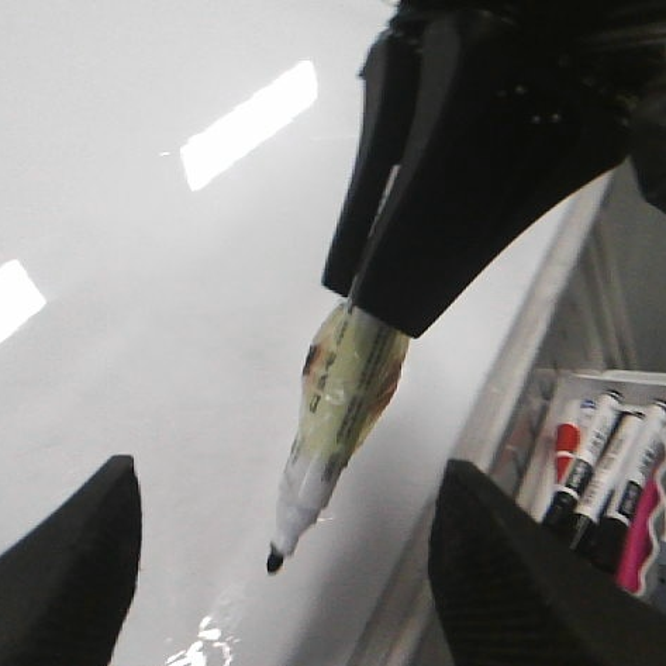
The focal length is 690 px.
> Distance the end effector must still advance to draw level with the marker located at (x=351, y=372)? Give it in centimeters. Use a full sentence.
In the gripper's forward direction, the gap from the tips to the marker located at (x=351, y=372) measures 6.8 centimeters.
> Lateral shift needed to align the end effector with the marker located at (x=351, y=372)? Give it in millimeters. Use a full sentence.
In the left-right direction, the marker located at (x=351, y=372) is displaced from the claw by 18 millimeters to the right.
